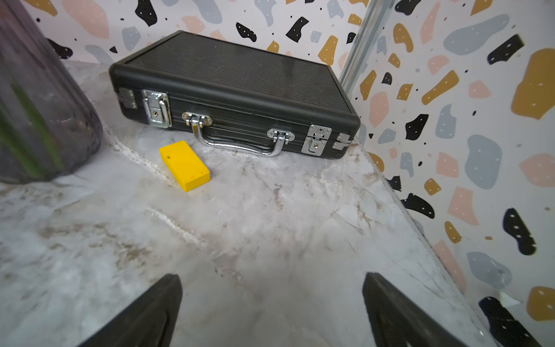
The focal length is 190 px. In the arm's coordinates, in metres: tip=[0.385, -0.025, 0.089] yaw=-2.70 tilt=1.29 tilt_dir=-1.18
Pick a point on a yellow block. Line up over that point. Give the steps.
Yellow block: at (184, 165)
Spot straight below the gripper: (256, 322)
Gap right in the image ≈ -0.089 m
Gap up in the image ≈ 0.123 m
Image right, in the arm's axes = (cos(yaw), sin(yaw)) = (cos(-2.70), sin(-2.70)) = (-0.904, -0.427)
Image up, in the arm's axes = (-sin(yaw), cos(yaw)) = (0.427, -0.904)
Move = gap right × image right + gap up × image up = -0.089 × (-0.904, -0.427) + 0.123 × (0.427, -0.904) = (0.133, -0.073) m
Target = tip + move = (0.385, -0.025) + (0.133, -0.073) = (0.518, -0.098) m
Length of the move = √(0.133² + (-0.073)²) = 0.152 m
Lined up before moving (within 0.02 m)? 0.152 ≥ 0.02, so no
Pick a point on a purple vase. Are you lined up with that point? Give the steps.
Purple vase: at (44, 121)
Spot straight below the gripper: (256, 322)
Gap right in the image ≈ -0.184 m
Gap up in the image ≈ 0.102 m
Image right, in the arm's axes = (cos(yaw), sin(yaw)) = (cos(-2.70), sin(-2.70)) = (-0.904, -0.427)
Image up, in the arm's axes = (-sin(yaw), cos(yaw)) = (0.427, -0.904)
Move = gap right × image right + gap up × image up = -0.184 × (-0.904, -0.427) + 0.102 × (0.427, -0.904) = (0.210, -0.014) m
Target = tip + move = (0.385, -0.025) + (0.210, -0.014) = (0.595, -0.039) m
Length of the move = √(0.210² + (-0.014)²) = 0.210 m
Lined up (within 0.02 m)? 0.210 ≥ 0.02, so no
